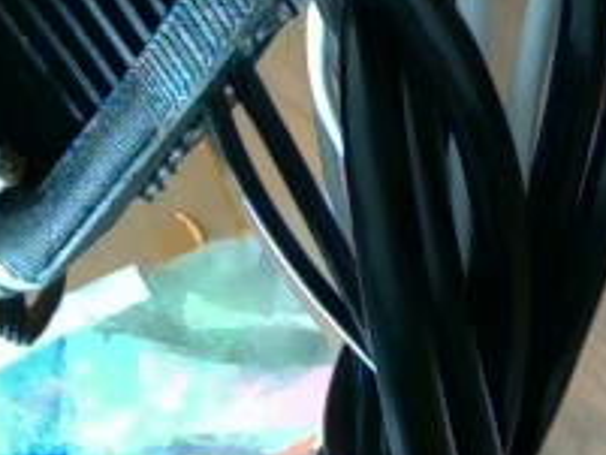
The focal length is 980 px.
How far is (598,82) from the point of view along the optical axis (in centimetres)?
11.8

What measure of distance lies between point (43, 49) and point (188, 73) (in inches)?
0.91

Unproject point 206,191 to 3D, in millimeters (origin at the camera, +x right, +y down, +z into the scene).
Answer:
(-83, -33, 909)

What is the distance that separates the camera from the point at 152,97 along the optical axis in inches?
5.30

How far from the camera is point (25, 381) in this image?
0.93m

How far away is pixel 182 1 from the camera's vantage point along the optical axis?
0.12 meters

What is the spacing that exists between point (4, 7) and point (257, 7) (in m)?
0.04

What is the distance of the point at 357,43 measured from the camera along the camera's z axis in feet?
0.33

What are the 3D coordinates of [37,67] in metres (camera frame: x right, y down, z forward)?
(-0.036, -0.022, 0.142)

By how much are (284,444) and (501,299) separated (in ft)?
3.25

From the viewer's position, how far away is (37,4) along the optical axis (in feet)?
0.44

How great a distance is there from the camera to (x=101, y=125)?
140mm

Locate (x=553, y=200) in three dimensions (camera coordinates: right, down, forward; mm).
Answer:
(30, -3, 116)

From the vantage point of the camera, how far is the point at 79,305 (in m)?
0.91

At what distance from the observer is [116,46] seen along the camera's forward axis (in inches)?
5.23
